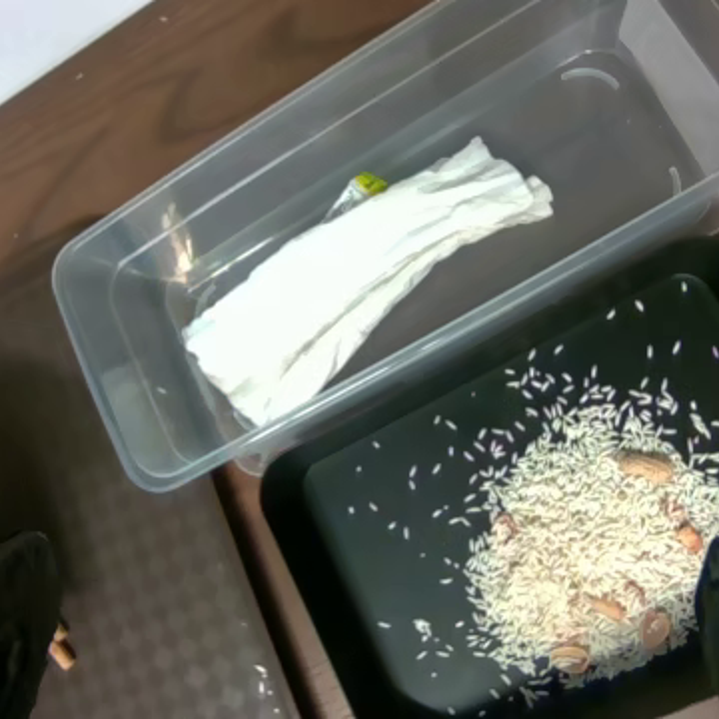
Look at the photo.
Give the distance from the end effector fingertips to the white napkin seen at (276, 338). -> 26.4 cm
What advance is still needed to bring the fingertips level with the black tray seen at (368, 572)? -> 21.0 cm
My fingers vs the black tray seen at (368, 572): how far apart, left to right? -> left 0.2 cm
